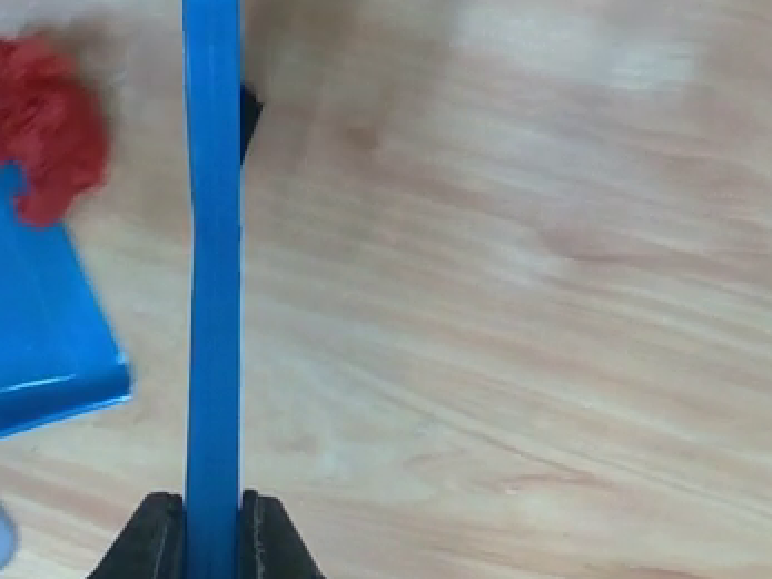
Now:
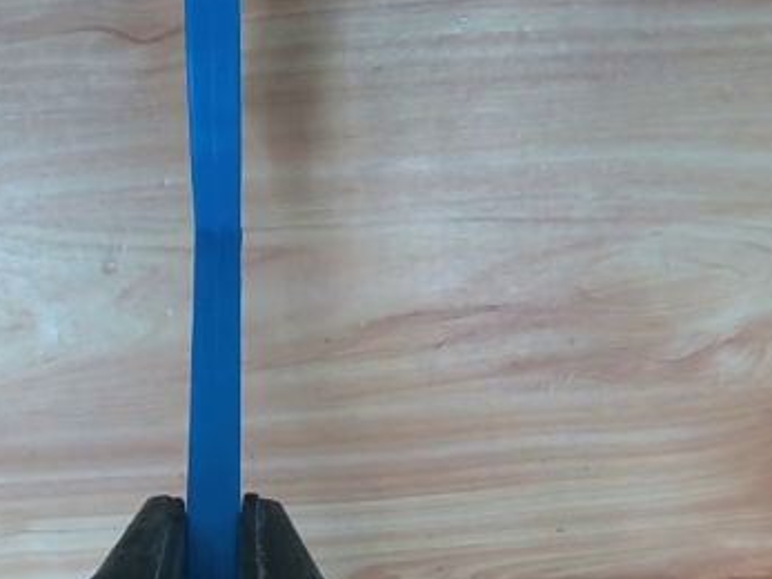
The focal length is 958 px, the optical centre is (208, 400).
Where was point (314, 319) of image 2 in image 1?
[588, 545]
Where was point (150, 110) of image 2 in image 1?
[539, 315]
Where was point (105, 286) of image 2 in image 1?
[404, 445]
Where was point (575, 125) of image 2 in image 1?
out of view
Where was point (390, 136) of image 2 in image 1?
[754, 427]
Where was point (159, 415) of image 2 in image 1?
[391, 567]
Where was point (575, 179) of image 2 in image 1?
out of view
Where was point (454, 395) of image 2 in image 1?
out of view
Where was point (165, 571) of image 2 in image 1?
on the gripper
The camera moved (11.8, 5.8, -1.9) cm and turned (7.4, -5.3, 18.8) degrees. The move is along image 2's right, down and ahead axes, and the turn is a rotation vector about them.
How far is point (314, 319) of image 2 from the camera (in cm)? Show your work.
Match in image 1: (588, 545)
Lens distortion: small
Corrected for the turn = (588, 545) rotated by (-7.4, 5.3, -18.8) degrees = (752, 526)
Shift in x = 752 - 314 = 438 px
Pixels from centre = 752 - 208 = 544 px
Depth = (focal length * move right - pixels from centre * move ahead) / shift = (958 * 11.8 - 544 * (-1.9)) / 438 = (11304.4 - (-1033.6)) / 438 = 12338 / 438 = 28.2 cm
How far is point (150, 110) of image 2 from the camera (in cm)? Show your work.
Match in image 1: (539, 315)
Lens distortion: small
Corrected for the turn = (539, 315) rotated by (-7.4, 5.3, -18.8) degrees = (610, 317)
Shift in x = 610 - 150 = 460 px
Pixels from centre = 610 - 208 = 402 px
Depth = (focal length * move right - pixels from centre * move ahead) / shift = (958 * 11.8 - 402 * (-1.9)) / 460 = (11304.4 - (-763.8)) / 460 = 12068.2 / 460 = 26.2 cm
